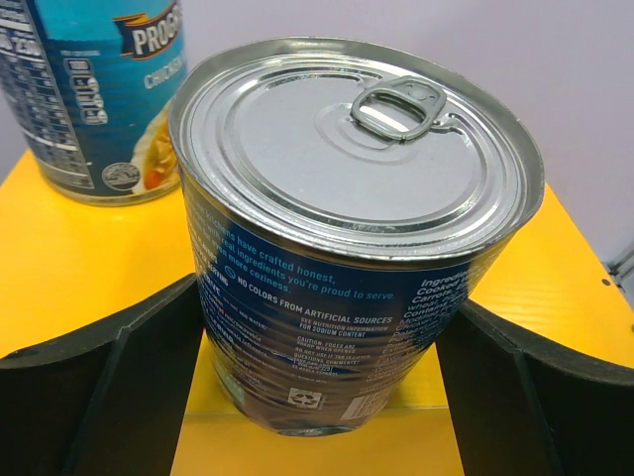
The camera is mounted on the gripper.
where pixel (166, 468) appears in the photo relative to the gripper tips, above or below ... below
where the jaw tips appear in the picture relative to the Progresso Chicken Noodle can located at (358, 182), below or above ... below
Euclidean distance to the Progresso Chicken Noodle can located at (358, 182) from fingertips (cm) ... 8.0
